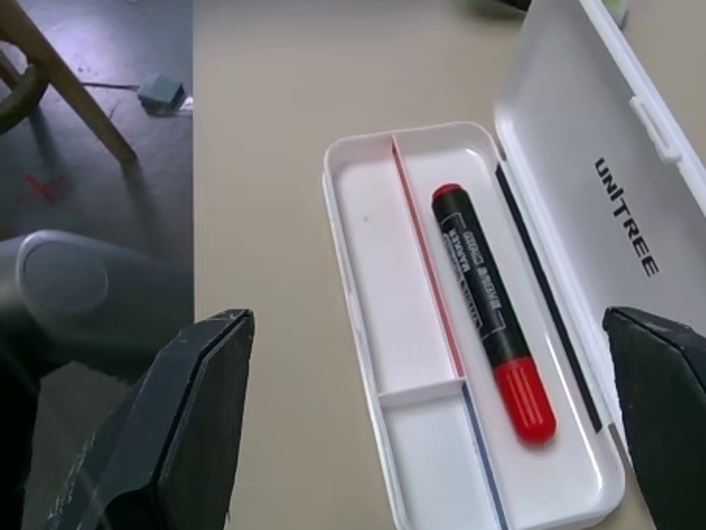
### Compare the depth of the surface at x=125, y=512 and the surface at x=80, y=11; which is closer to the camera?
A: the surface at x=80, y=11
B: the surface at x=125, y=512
B

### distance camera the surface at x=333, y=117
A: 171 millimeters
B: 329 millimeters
B

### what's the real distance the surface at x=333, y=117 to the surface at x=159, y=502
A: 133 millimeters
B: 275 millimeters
B

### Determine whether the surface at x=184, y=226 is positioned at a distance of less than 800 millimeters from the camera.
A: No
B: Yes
A

